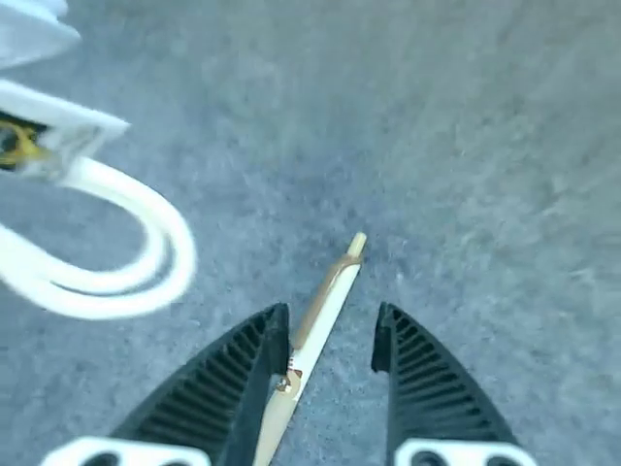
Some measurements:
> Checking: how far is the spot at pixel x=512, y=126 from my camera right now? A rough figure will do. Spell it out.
eight inches
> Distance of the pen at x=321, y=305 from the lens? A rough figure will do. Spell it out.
seven inches
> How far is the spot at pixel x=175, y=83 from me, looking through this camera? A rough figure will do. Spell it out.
eleven inches
